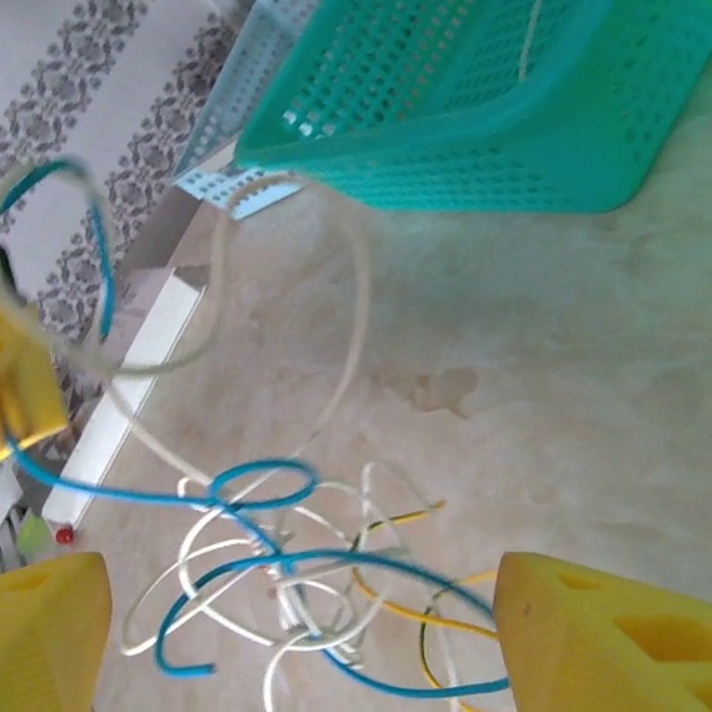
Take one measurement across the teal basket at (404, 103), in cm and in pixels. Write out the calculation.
Actual span ≈ 24.5 cm
Edges: (260, 106), (683, 106)
Span in pixels = 683 − 260 = 423 px
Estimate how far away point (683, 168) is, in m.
0.26
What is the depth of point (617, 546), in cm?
20.4
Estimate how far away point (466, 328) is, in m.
0.31
